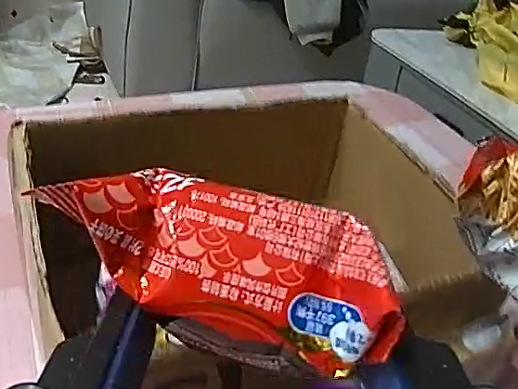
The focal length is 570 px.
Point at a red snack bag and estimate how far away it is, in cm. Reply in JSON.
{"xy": [263, 271], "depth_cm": 10.2}
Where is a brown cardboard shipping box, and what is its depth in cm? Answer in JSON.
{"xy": [319, 141], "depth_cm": 53.6}
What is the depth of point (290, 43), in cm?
213.2
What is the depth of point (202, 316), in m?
0.101
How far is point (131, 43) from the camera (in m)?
2.206
